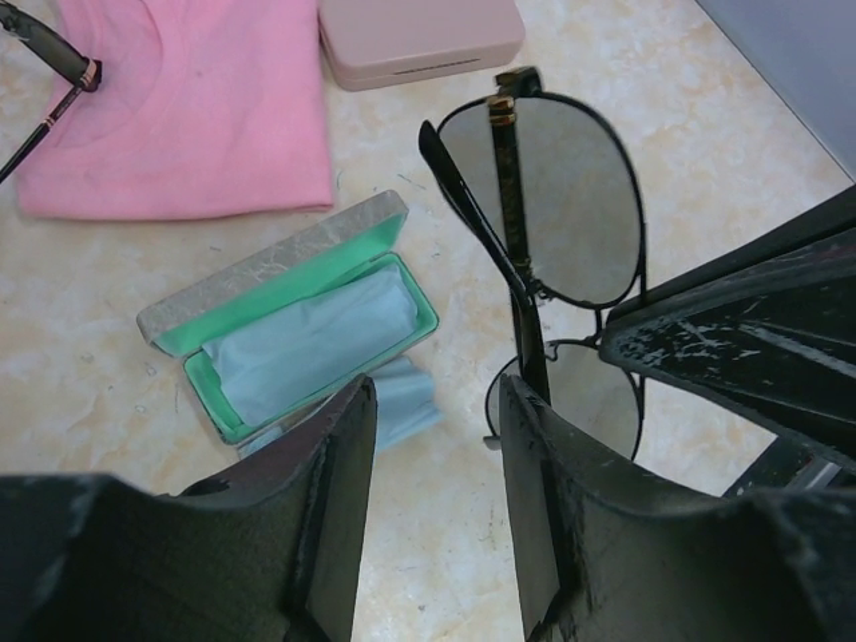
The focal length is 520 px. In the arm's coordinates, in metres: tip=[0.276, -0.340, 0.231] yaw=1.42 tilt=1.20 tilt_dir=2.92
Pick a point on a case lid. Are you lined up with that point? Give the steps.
Case lid: pixel (292, 268)
Where the gripper would land if lowered straight down: (383, 451)
Gap right in the picture ≈ -0.060 m
Gap up in the picture ≈ 0.089 m
Picture right, in the arm's axes = (cos(yaw), sin(yaw)) = (cos(1.42), sin(1.42)) = (0.150, 0.989)
Picture up, in the arm's axes = (-sin(yaw), cos(yaw)) = (-0.989, 0.150)
Move = gap right × picture right + gap up × picture up = -0.060 × (0.150, 0.989) + 0.089 × (-0.989, 0.150) = (-0.097, -0.046) m
Goal = tip + move = (0.276, -0.340) + (-0.097, -0.046) = (0.179, -0.386) m
Distance to move = √((-0.097)² + (-0.046)²) = 0.107 m
Lined up (within 0.02 m)? 0.107 ≥ 0.02, so no
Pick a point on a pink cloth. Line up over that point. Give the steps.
Pink cloth: pixel (203, 126)
Where the gripper would land if lowered straight down: (383, 451)
Gap right in the picture ≈ -0.135 m
Gap up in the picture ≈ 0.213 m
Picture right, in the arm's axes = (cos(yaw), sin(yaw)) = (cos(1.42), sin(1.42)) = (0.150, 0.989)
Picture up, in the arm's axes = (-sin(yaw), cos(yaw)) = (-0.989, 0.150)
Move = gap right × picture right + gap up × picture up = -0.135 × (0.150, 0.989) + 0.213 × (-0.989, 0.150) = (-0.231, -0.102) m
Goal = tip + move = (0.276, -0.340) + (-0.231, -0.102) = (0.045, -0.442) m
Distance to move = √((-0.231)² + (-0.102)²) = 0.253 m
Lined up already (within 0.02 m)? 0.253 ≥ 0.02, so no
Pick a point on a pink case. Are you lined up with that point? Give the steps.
Pink case: pixel (381, 43)
Where the gripper would land if lowered straight down: (383, 451)
Gap right in the picture ≈ -0.015 m
Gap up in the picture ≈ 0.301 m
Picture right, in the arm's axes = (cos(yaw), sin(yaw)) = (cos(1.42), sin(1.42)) = (0.150, 0.989)
Picture up, in the arm's axes = (-sin(yaw), cos(yaw)) = (-0.989, 0.150)
Move = gap right × picture right + gap up × picture up = -0.015 × (0.150, 0.989) + 0.301 × (-0.989, 0.150) = (-0.300, 0.030) m
Goal = tip + move = (0.276, -0.340) + (-0.300, 0.030) = (-0.024, -0.310) m
Distance to move = √((-0.300)² + 0.030²) = 0.301 m
Lined up (within 0.02 m)? 0.301 ≥ 0.02, so no
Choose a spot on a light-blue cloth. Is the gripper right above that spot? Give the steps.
Light-blue cloth: pixel (296, 351)
Where the gripper would land if lowered straight down: (383, 451)
Gap right in the picture ≈ -0.061 m
Gap up in the picture ≈ 0.063 m
Picture right, in the arm's axes = (cos(yaw), sin(yaw)) = (cos(1.42), sin(1.42)) = (0.150, 0.989)
Picture up, in the arm's axes = (-sin(yaw), cos(yaw)) = (-0.989, 0.150)
Move = gap right × picture right + gap up × picture up = -0.061 × (0.150, 0.989) + 0.063 × (-0.989, 0.150) = (-0.071, -0.051) m
Goal = tip + move = (0.276, -0.340) + (-0.071, -0.051) = (0.205, -0.391) m
Distance to move = √((-0.071)² + (-0.051)²) = 0.087 m
Lined up (within 0.02 m)? 0.087 ≥ 0.02, so no
